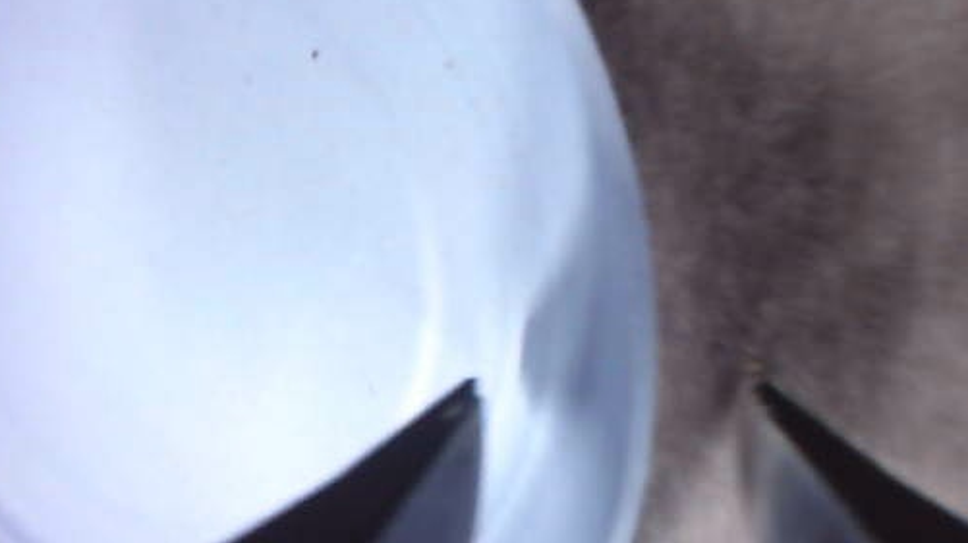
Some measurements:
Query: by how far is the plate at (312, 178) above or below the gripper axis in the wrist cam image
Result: The up/down offset of the plate from the tool axis, in the tool frame, is 2.6 centimeters up.
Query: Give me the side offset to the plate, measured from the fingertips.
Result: The side-to-side move that centers the gripper on the plate is 5.3 centimeters left.
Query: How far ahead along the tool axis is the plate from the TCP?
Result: Measured along the approach axis, the fingertips are short of the plate by 4.0 centimeters.
